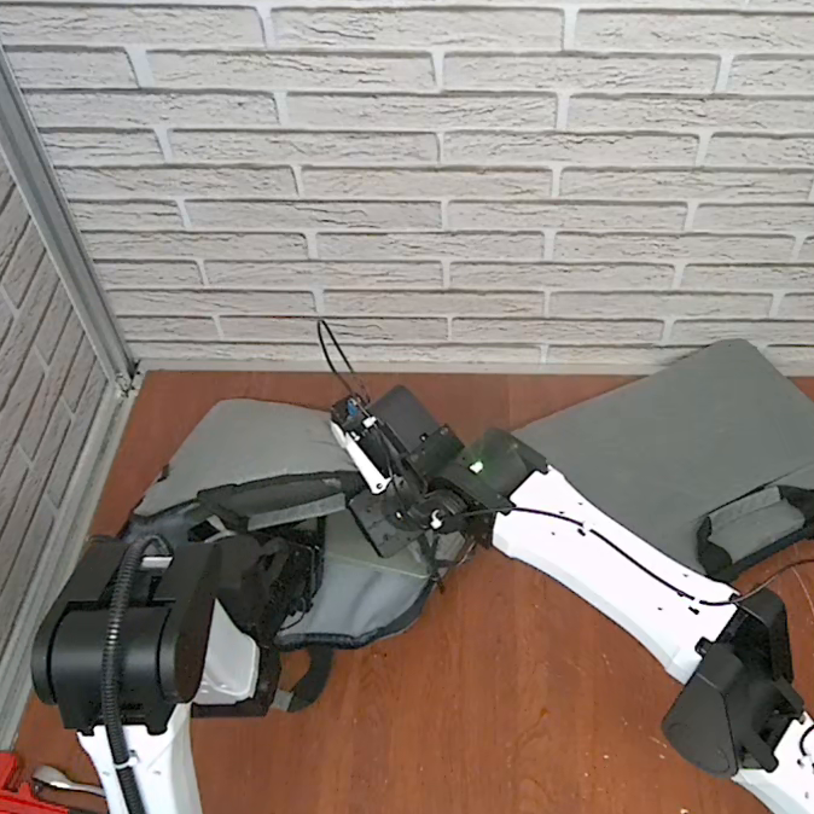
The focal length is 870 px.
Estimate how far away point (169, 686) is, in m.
0.55
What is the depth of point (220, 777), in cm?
87.9
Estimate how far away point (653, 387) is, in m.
1.19
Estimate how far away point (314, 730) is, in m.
0.90
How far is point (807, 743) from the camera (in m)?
0.64
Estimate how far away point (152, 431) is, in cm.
116.5
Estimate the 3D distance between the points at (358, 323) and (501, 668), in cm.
53.6
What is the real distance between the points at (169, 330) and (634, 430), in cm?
66.1
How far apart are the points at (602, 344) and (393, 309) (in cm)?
29.9
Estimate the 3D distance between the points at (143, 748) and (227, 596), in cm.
22.5
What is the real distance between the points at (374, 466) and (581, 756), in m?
0.38
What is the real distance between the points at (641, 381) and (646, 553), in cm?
58.5
